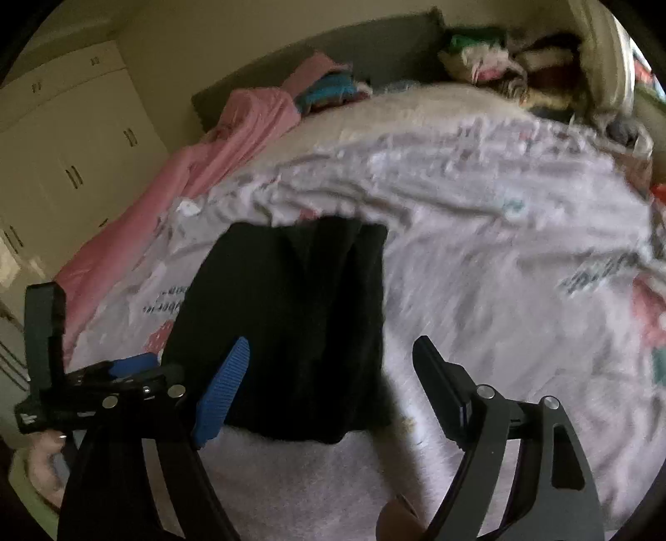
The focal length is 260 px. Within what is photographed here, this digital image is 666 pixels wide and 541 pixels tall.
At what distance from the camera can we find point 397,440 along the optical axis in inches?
5.08

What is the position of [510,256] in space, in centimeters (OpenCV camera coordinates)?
(17.1, -1.5, 19.9)

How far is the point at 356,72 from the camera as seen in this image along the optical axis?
4.501 feet

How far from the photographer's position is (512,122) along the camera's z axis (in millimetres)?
412

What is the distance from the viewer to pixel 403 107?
0.85 metres

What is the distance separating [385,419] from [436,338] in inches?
2.90

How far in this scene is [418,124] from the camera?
2.056 feet

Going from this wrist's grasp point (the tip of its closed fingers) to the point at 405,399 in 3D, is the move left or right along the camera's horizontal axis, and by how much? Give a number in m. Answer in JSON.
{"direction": "right", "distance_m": 0.045}

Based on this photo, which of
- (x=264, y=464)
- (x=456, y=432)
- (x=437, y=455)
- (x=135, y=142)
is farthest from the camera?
(x=135, y=142)

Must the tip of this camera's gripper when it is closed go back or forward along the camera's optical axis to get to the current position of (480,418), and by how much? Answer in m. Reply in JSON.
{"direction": "back", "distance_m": 0.069}

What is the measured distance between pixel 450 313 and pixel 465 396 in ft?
0.43

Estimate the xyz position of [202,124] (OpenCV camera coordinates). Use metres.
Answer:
(-1.178, -1.355, 1.824)

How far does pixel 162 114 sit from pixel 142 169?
63.2 cm

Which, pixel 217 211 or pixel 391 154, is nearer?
pixel 391 154

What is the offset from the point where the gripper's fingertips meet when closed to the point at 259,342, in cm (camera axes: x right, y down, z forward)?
(-5.7, 1.8, 6.1)

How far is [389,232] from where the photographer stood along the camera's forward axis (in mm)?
285

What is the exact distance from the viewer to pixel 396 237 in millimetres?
274

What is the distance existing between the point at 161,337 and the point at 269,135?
1072 mm

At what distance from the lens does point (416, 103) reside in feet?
2.78

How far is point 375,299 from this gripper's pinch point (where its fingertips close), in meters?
0.08

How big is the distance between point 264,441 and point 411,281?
0.603ft

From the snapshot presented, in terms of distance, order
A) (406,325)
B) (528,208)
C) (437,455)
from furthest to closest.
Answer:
(528,208) → (406,325) → (437,455)

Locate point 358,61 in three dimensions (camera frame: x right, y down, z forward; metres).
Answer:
(0.187, -1.461, 1.314)

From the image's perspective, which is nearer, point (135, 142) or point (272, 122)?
point (272, 122)

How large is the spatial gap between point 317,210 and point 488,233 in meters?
0.24

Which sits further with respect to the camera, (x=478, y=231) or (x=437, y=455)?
(x=478, y=231)

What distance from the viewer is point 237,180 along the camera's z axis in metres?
0.67
